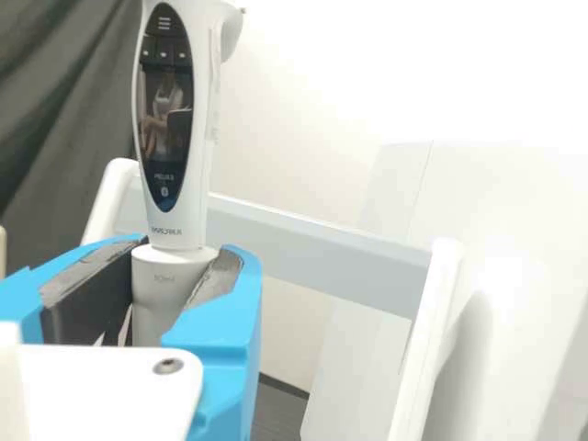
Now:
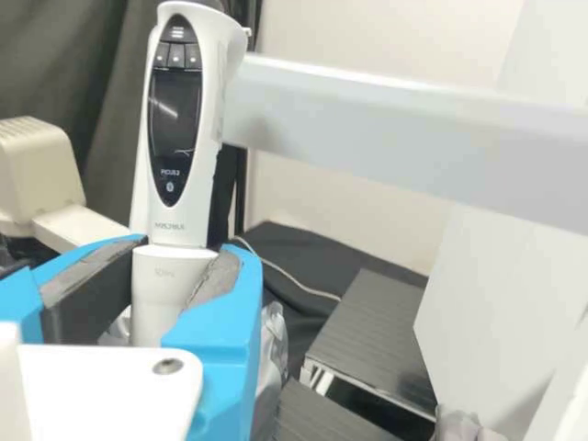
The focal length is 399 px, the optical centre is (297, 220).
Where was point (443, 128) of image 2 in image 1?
[311, 244]
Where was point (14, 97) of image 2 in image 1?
out of view
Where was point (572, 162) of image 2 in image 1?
[381, 268]
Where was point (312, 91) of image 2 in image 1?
[229, 214]
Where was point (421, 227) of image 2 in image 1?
[311, 344]
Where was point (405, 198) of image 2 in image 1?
[298, 317]
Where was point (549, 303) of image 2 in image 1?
[391, 381]
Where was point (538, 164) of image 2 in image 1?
[364, 269]
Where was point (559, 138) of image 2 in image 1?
[373, 254]
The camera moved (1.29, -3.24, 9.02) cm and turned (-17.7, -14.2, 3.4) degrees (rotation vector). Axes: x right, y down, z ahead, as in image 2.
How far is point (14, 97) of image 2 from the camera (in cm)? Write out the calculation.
In image 1: out of view, so can't triangulate
Depth ≈ 81.8 cm
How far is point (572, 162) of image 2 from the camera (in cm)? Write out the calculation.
In image 1: (381, 268)
Lens distortion: small
With the camera's turn undone = (381, 268) rotated by (17.7, 14.2, -3.4) degrees = (494, 133)
Disparity in x = 494 - 572 = -78 px
Pixels from centre = 494 - 297 = 197 px
Depth = (focal length · move right - pixels from centre · move ahead) / disparity = (399 · 1.29 - 197 · 9.02) / (-78) = (514.71 - 1776.94) / (-78) = -1262.23 / (-78) = 16.2 cm
